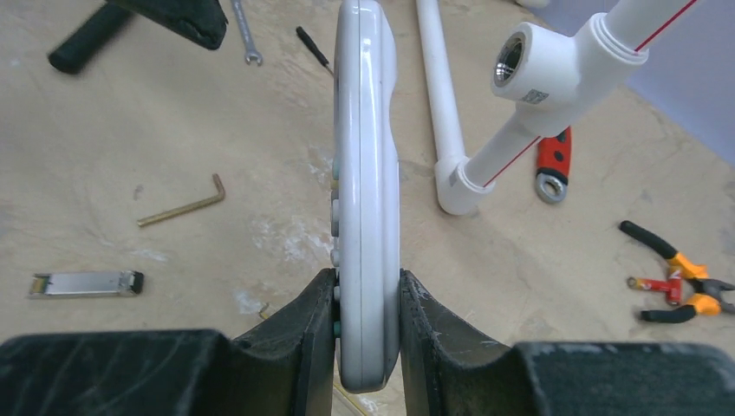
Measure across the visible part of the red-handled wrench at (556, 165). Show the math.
True size ≈ 3.7 cm
Edges: (535, 164), (570, 166)
Size in pixels = √((570 - 535)² + (166 - 164)²) = 35 px
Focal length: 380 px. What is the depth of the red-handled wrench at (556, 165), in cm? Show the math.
Depth = focal length × true size / size in pixels = 380 × 3.7 / 35 = 40.2 cm
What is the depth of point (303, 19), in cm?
39.9
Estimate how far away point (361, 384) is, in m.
0.114
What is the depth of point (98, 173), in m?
0.263
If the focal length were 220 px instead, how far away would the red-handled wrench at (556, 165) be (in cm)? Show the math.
Depth = focal length × true size / size in pixels = 220 × 3.7 / 35 = 23.3 cm
